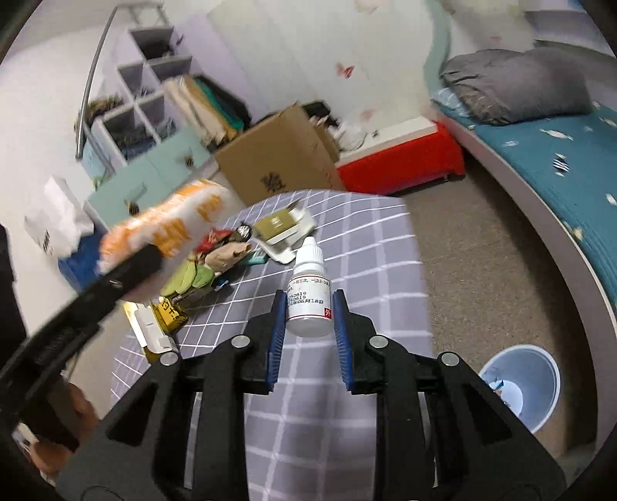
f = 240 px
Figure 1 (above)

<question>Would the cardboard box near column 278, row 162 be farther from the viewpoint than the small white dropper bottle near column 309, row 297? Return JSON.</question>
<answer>{"answer": true}</answer>
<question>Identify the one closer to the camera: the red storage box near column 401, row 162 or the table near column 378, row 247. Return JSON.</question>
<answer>{"answer": "table"}</answer>
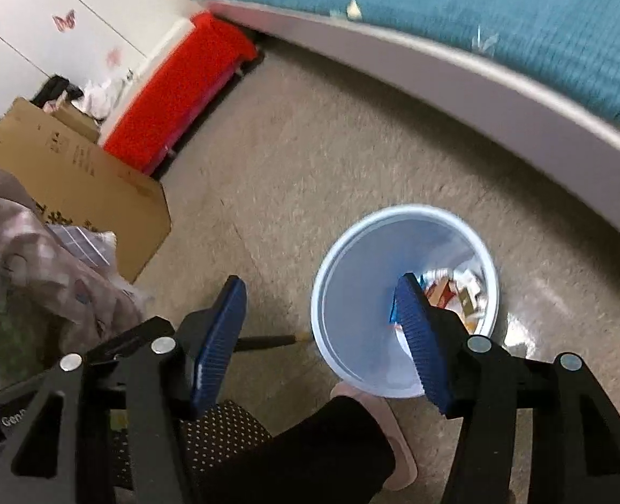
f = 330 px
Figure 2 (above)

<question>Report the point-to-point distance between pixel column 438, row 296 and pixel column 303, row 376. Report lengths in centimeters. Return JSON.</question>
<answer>{"answer_cm": 36.4}</answer>
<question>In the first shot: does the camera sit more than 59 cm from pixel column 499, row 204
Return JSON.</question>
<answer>{"answer": true}</answer>
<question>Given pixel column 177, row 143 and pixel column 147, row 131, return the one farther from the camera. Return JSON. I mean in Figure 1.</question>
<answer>{"answer": "pixel column 177, row 143"}</answer>
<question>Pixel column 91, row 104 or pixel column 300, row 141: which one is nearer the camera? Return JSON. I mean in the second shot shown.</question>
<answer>{"answer": "pixel column 300, row 141"}</answer>
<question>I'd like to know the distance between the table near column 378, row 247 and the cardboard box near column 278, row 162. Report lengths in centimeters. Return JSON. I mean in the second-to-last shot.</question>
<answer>{"answer_cm": 93.5}</answer>
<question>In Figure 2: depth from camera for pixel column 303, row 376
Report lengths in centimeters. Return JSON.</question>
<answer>{"answer_cm": 73.4}</answer>
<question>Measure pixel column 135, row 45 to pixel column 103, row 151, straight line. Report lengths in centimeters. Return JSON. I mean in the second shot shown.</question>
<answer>{"answer_cm": 58.5}</answer>
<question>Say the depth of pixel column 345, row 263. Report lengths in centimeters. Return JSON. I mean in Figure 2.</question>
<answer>{"answer_cm": 48.2}</answer>
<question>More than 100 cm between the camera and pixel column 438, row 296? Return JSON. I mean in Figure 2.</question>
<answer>{"answer": false}</answer>
